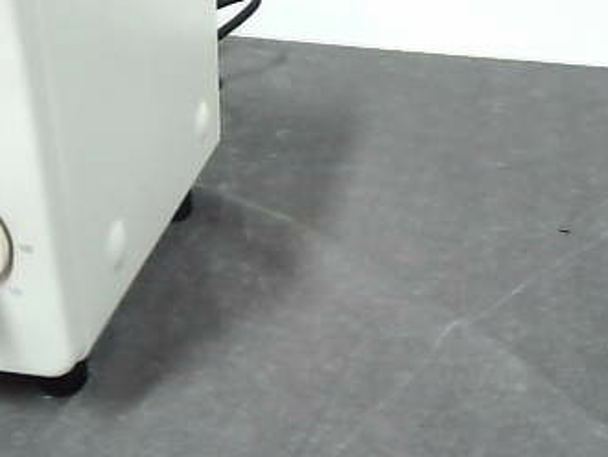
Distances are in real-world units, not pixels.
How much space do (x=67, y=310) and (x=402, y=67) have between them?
17.85 inches

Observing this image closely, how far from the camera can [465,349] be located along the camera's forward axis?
34.9 centimetres

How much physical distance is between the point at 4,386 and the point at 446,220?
24.3cm

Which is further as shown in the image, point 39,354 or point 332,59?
point 332,59

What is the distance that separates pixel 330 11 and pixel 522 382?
443 millimetres

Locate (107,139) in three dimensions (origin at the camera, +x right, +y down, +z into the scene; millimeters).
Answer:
(-67, -30, 287)

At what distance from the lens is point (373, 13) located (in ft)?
2.27

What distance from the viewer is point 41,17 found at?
233mm

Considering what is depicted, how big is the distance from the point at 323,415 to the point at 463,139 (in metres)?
0.29

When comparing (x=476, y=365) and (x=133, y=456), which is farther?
(x=476, y=365)

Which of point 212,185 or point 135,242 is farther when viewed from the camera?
point 212,185

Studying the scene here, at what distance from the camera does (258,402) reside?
31.4cm

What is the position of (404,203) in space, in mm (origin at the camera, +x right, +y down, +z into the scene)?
(56, -14, 465)

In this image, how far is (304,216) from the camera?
447 millimetres

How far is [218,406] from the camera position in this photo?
0.31 metres

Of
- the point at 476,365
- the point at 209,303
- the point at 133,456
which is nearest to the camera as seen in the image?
the point at 133,456

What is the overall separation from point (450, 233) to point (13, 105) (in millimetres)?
260

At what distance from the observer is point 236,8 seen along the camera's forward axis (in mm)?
661

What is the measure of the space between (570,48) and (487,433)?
453 millimetres

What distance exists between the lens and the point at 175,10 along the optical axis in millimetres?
347

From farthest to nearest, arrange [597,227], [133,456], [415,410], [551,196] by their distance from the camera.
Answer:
[551,196] > [597,227] > [415,410] > [133,456]

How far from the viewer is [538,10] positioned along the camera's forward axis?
0.67 m

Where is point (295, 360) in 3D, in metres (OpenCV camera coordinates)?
(-0.003, 0.054, 0.338)
